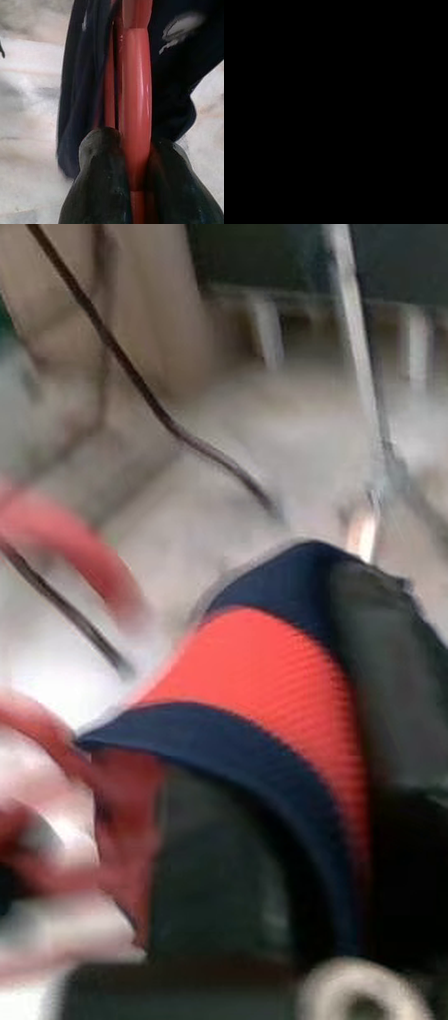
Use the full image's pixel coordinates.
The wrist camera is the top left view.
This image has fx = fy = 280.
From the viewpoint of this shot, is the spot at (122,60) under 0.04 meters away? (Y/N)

N

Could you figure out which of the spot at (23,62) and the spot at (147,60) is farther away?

the spot at (23,62)

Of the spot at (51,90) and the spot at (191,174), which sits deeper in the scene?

the spot at (51,90)

